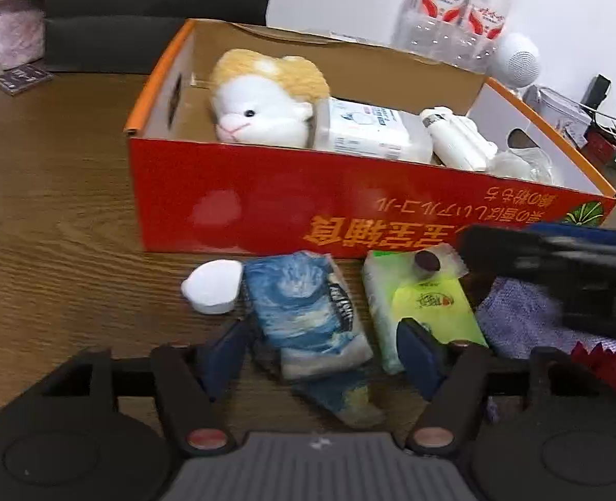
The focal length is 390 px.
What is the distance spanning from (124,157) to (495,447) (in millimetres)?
270

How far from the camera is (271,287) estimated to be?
177 mm

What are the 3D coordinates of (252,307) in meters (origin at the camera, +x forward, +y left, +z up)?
(0.172, 0.025, -0.026)

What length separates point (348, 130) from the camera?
0.25 metres

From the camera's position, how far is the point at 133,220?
207mm

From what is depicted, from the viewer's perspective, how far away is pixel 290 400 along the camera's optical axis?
0.508 feet

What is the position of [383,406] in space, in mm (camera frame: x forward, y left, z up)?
(159, -33, -70)

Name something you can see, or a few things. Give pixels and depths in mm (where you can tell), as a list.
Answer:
- purple woven cloth [525,323]: 187 mm
- blue-and-white patterned soft pack [309,323]: 167 mm
- green-and-yellow tissue pack [420,310]
- brown wood-grain desk [26,204]: 194 mm

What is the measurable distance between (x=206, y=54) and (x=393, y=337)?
29.9cm

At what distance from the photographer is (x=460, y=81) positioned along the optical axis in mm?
374

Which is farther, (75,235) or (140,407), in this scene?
(75,235)

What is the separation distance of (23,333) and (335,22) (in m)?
0.48

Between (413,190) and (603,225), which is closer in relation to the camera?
(413,190)

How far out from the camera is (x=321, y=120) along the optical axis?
0.819 ft

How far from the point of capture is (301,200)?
0.587ft

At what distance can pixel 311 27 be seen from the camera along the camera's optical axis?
1.463 ft

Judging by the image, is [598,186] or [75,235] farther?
[598,186]

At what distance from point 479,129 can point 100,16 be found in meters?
0.43
